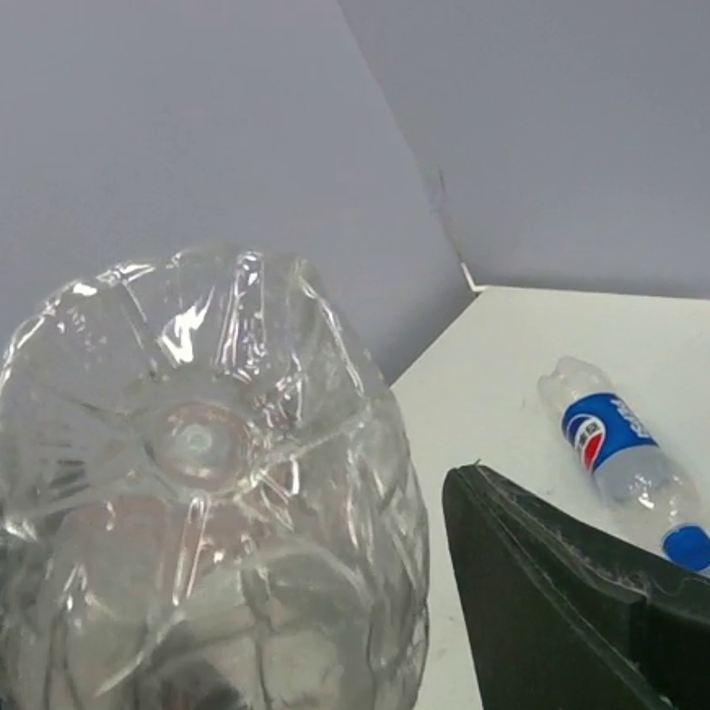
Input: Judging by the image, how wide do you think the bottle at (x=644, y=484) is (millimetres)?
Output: 55 millimetres
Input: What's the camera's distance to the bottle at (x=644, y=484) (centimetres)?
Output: 52.8 centimetres
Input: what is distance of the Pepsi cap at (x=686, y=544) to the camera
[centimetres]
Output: 48.2 centimetres
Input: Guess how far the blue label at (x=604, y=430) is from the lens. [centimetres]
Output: 57.0 centimetres
